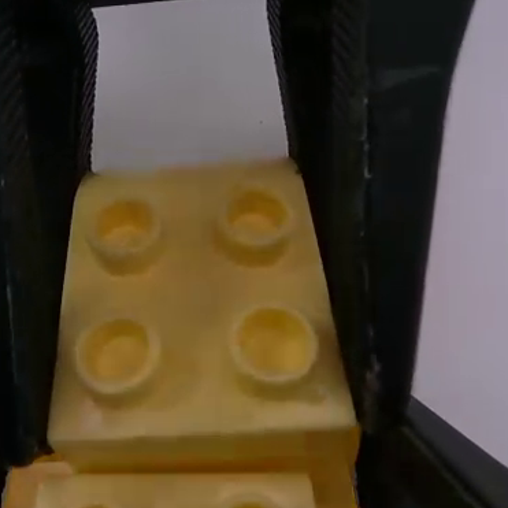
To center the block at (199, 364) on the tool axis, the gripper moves 0.2 cm right and 2.9 cm up.
